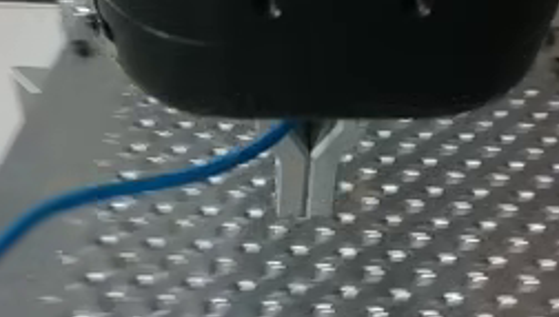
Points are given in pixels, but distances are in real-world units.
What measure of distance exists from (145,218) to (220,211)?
0.033m

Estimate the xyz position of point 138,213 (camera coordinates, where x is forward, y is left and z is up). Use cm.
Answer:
(29.2, 6.1, -2.4)

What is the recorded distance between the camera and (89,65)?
1.241 feet

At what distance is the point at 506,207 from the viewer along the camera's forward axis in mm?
300

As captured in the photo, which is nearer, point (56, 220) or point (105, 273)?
point (105, 273)

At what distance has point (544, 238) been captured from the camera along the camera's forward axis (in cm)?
28.7

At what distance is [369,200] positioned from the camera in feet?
0.994

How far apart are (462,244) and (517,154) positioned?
6.9 centimetres

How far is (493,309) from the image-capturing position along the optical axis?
0.849 ft

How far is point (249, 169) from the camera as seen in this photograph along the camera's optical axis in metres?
0.315

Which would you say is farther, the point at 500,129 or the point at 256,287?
the point at 500,129

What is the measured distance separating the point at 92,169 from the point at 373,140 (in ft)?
0.447

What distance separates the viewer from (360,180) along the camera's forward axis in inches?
12.26

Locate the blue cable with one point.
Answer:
(54, 207)

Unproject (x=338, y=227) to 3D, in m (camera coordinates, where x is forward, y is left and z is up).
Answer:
(0.288, -0.025, -0.029)

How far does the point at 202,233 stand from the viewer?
28.4 cm

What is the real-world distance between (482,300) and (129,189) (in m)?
0.156

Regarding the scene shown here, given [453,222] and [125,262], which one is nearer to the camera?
[125,262]
